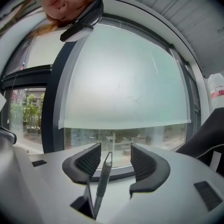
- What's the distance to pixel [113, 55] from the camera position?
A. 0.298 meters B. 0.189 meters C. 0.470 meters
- C
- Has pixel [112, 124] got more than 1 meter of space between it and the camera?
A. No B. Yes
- A
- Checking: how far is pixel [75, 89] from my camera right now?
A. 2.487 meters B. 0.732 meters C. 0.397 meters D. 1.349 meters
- C
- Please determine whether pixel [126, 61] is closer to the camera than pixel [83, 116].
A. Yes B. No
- B
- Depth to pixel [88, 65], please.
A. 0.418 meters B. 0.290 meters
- A
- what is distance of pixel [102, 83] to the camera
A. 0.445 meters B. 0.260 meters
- A
